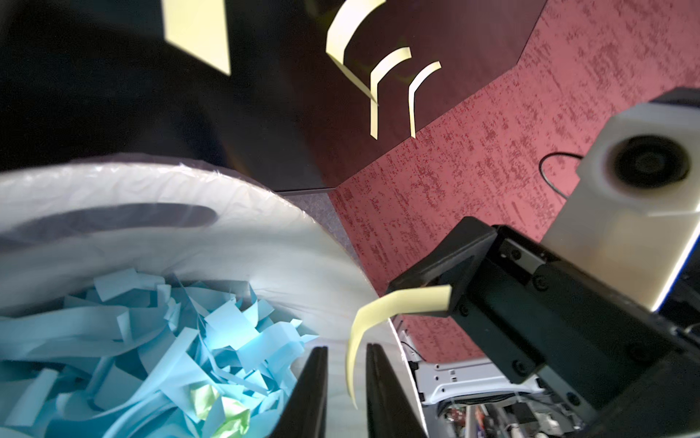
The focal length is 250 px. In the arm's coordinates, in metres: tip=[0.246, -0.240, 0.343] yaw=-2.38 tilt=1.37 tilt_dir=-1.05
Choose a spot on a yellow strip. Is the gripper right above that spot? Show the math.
Yellow strip: at (431, 67)
Where the gripper would land: (209, 399)
Error right in the picture ≈ 0.028 m
Error up in the picture ≈ 0.228 m
Picture right, in the arm's axes = (cos(yaw), sin(yaw)) = (cos(-2.38), sin(-2.38)) = (-0.724, -0.690)
Picture up, in the arm's axes = (-sin(yaw), cos(yaw)) = (0.690, -0.724)
Move = error right * picture right + error up * picture up = 0.028 * (-0.724, -0.690) + 0.228 * (0.690, -0.724) = (0.137, -0.184) m
New position = tip + move = (0.246, -0.240) + (0.137, -0.184) = (0.383, -0.424) m
Distance to move = sqrt(0.137^2 + (-0.184)^2) = 0.229 m
Lined up (within 0.02 m)? 0.229 >= 0.02, so no
